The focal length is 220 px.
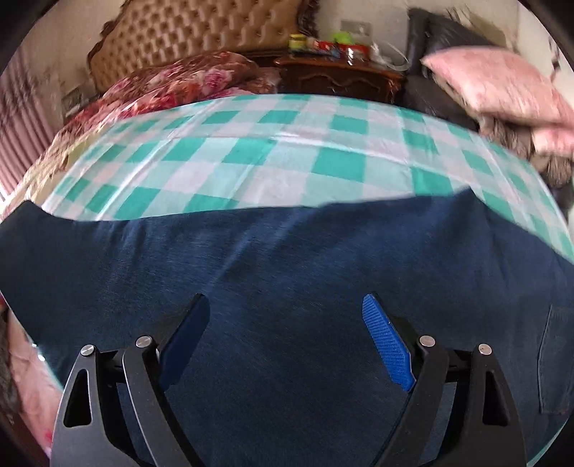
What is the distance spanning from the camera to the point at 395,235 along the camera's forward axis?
0.152 meters

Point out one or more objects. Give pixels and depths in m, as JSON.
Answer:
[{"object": "checked cloth", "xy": [287, 150], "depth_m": 0.252}, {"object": "pants", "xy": [287, 273], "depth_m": 0.153}]

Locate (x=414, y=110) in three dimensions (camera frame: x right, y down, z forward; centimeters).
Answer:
(40.1, -40.5, 53.2)

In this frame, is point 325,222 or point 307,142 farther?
point 307,142

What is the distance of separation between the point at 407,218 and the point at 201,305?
15.5 cm

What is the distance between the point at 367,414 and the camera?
0.089 meters

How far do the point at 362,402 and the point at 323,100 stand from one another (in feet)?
1.445

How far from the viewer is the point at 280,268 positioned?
0.509ft

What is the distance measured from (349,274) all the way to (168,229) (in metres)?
0.159

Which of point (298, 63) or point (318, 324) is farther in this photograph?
point (298, 63)

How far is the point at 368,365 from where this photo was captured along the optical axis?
0.355 ft

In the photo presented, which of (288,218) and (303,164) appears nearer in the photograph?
(288,218)

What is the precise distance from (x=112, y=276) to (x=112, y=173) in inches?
9.73

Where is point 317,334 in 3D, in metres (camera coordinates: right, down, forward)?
(0.018, 0.058, 0.124)

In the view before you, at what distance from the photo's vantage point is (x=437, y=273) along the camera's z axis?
133 millimetres

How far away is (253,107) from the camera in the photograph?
1.152ft

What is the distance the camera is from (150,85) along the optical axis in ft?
2.614

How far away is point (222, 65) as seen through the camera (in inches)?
30.15
